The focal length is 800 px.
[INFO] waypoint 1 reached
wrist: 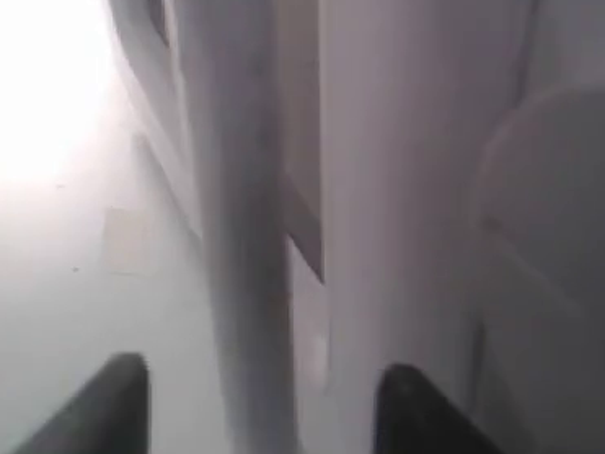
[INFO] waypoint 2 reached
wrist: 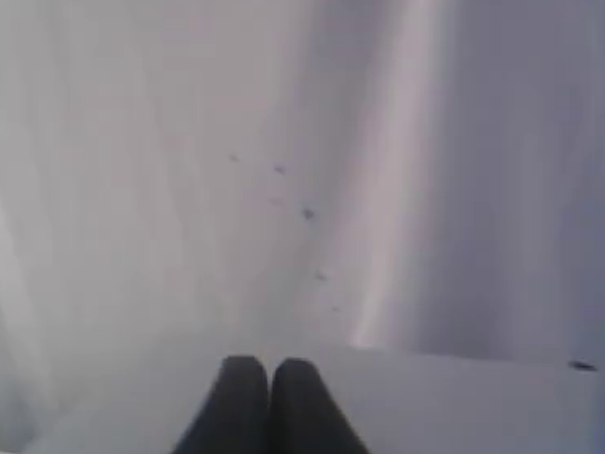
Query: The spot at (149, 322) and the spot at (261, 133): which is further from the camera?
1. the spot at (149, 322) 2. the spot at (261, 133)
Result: 1. the spot at (149, 322)
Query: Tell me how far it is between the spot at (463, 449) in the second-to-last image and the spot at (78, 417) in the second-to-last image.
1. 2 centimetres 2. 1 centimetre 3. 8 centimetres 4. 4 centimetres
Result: 4. 4 centimetres
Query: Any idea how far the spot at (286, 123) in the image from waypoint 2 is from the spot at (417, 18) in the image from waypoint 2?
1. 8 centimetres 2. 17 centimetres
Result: 2. 17 centimetres
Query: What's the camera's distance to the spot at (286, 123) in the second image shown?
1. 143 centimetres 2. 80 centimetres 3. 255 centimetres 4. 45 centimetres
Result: 2. 80 centimetres
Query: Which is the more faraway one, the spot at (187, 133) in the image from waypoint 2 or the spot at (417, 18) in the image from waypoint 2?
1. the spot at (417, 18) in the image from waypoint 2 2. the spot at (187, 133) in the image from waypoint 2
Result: 2. the spot at (187, 133) in the image from waypoint 2
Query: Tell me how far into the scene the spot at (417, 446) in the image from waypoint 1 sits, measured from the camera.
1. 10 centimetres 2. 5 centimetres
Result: 1. 10 centimetres
